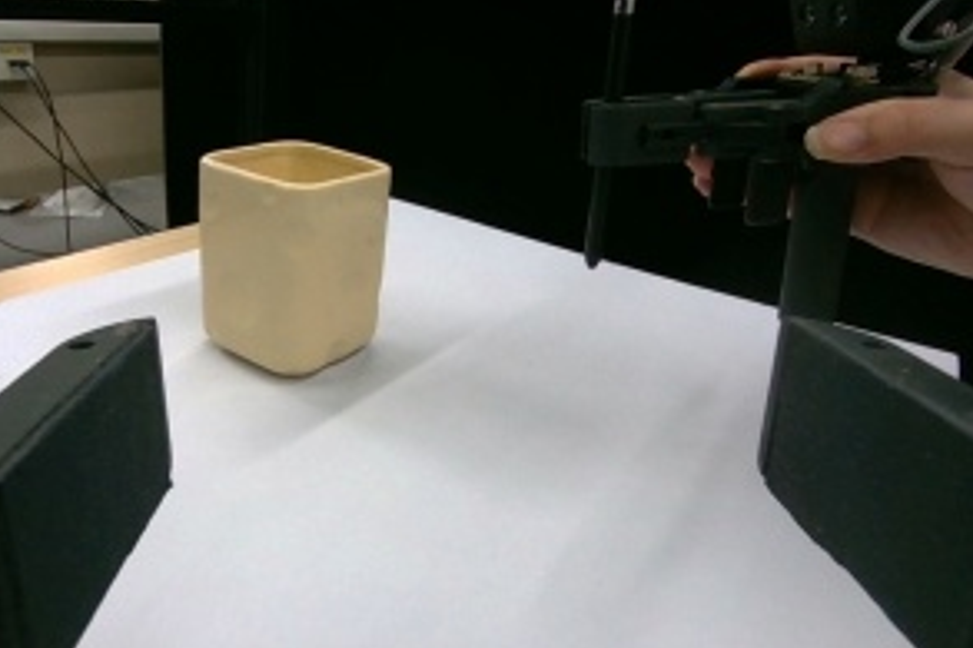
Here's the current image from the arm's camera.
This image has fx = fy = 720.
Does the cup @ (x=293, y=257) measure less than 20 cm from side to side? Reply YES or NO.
YES.
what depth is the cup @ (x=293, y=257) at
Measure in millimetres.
358 mm.
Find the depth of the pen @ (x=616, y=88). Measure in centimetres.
28.3 cm, roughly.
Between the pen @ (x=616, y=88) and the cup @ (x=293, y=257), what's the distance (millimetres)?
Around 169 mm, point to point.
